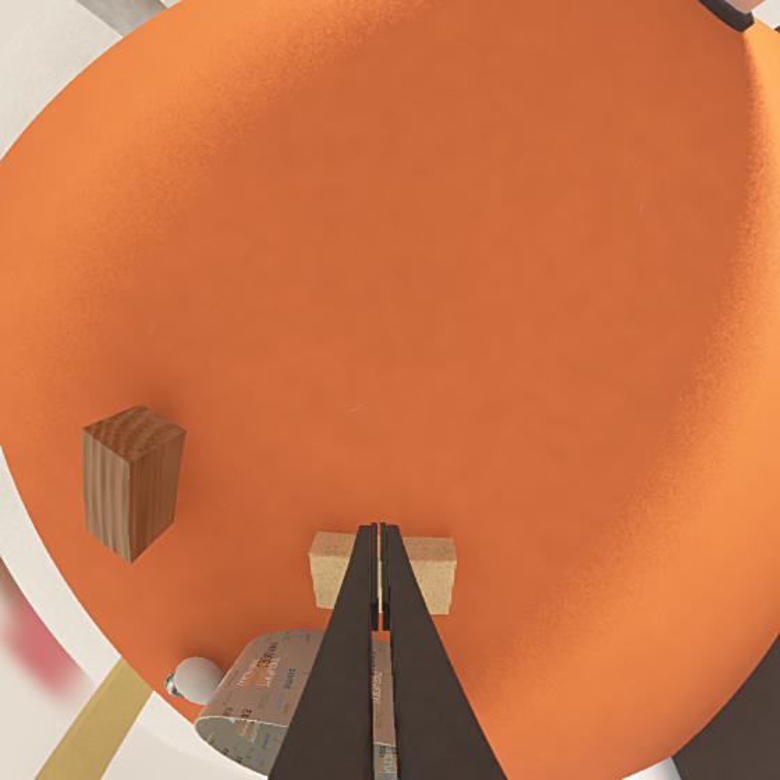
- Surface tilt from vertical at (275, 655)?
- 7°.
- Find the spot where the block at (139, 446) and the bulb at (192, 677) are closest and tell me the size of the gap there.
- 5.5 inches.
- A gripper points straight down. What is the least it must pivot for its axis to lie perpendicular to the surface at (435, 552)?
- 90°.
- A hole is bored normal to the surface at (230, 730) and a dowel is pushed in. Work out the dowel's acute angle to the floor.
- 7°.
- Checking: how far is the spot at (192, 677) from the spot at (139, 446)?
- 8.2 inches.
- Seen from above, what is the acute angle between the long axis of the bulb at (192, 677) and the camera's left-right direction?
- 40°.
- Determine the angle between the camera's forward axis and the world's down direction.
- 13°.
